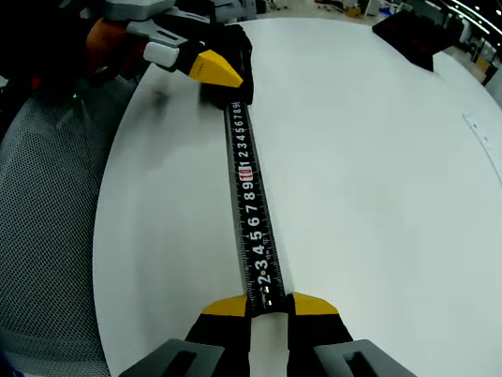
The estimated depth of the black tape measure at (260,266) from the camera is 0.112 meters.
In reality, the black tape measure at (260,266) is 0.023 meters wide.
